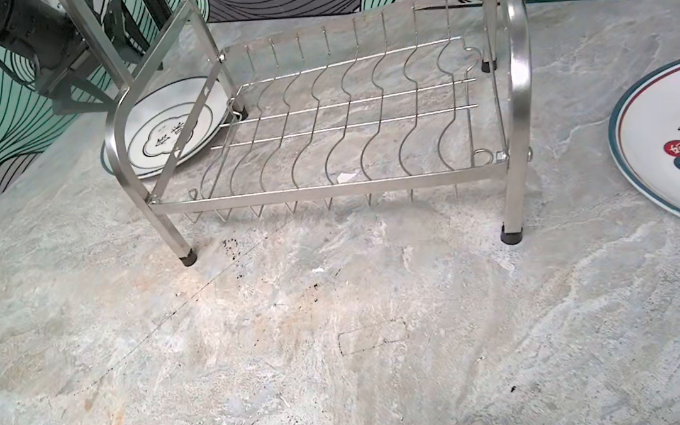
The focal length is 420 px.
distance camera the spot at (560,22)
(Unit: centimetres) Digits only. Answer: 53.6
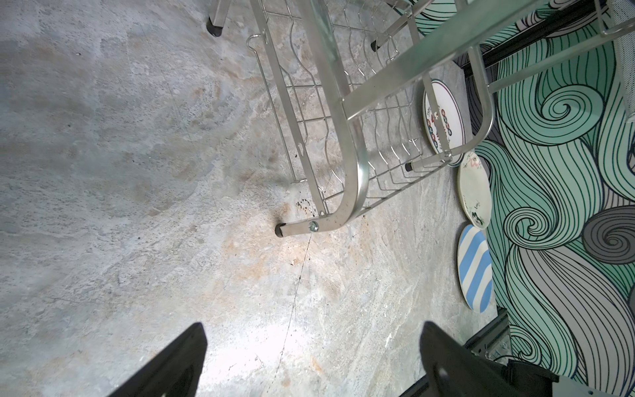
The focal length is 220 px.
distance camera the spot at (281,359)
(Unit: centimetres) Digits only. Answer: 25.0
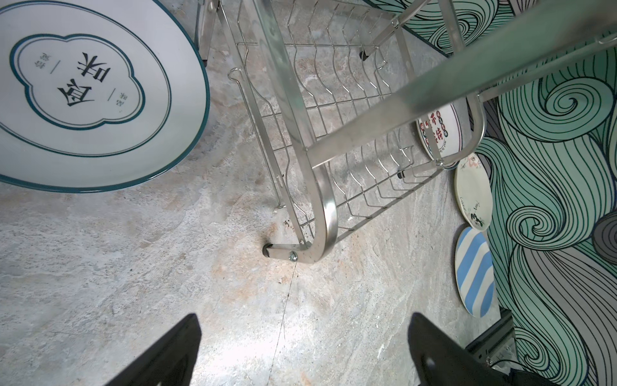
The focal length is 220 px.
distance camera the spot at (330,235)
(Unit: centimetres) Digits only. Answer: 14.7
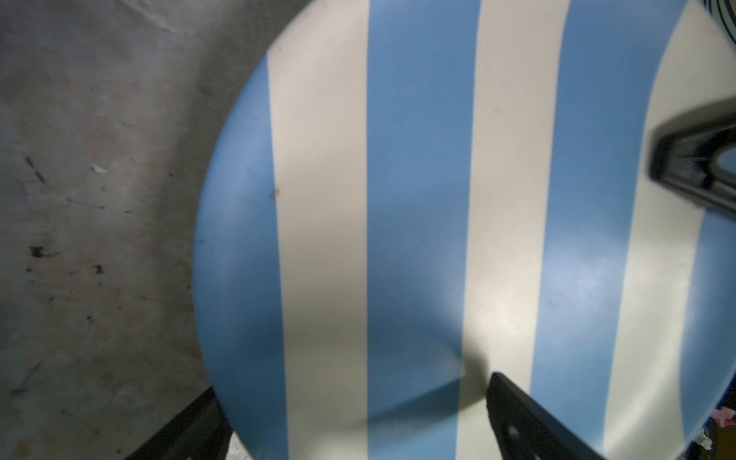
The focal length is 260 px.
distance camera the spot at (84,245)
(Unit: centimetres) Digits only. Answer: 8.4
